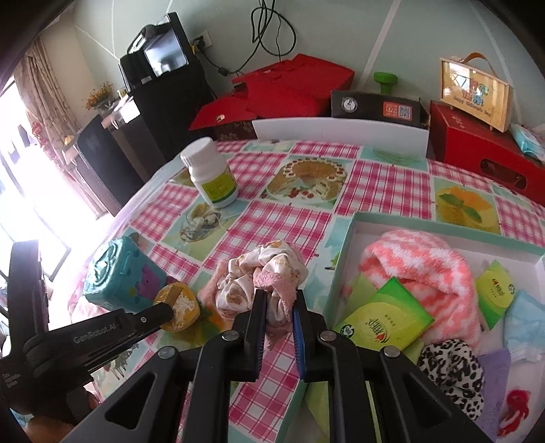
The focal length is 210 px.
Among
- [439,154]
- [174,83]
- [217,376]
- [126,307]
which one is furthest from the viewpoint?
[174,83]

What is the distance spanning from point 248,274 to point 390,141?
36.4 centimetres

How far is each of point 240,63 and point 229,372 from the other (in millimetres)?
900

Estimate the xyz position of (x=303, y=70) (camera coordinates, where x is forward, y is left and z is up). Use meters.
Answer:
(0.414, -0.072, 0.447)

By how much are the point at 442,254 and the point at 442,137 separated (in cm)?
36.2

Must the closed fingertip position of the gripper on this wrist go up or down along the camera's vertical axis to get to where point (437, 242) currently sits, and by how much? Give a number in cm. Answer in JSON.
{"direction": "up", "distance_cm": 3.5}

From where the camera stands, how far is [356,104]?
31.6 cm

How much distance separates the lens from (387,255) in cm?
15.1

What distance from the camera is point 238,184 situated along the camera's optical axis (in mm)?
344

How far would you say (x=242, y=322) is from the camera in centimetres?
9.2

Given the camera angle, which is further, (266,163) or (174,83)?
(174,83)

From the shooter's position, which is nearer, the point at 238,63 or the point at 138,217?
the point at 138,217

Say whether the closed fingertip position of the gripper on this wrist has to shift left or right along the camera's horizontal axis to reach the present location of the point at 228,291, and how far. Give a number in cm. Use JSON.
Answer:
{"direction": "left", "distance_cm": 3.3}

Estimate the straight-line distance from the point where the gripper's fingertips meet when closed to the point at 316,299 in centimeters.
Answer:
7.0

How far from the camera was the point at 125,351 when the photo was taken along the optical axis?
19.1 centimetres

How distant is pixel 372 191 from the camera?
0.830 feet

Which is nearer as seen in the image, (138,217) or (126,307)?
(126,307)

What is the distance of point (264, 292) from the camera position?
0.108m

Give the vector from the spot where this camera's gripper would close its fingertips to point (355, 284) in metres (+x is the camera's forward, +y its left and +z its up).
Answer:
(0.034, -0.065, -0.001)

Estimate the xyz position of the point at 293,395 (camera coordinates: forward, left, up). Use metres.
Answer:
(0.111, -0.012, -0.103)

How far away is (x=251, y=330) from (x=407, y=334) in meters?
0.102

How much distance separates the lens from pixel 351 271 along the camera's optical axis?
18.1 centimetres

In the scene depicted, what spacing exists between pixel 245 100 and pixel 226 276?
0.576 metres

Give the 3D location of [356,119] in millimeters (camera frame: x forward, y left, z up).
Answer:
(333, -155, 234)

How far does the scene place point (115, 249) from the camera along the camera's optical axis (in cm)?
18.0

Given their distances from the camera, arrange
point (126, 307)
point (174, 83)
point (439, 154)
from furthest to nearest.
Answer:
point (174, 83) → point (439, 154) → point (126, 307)

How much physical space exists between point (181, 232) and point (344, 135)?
0.355 meters
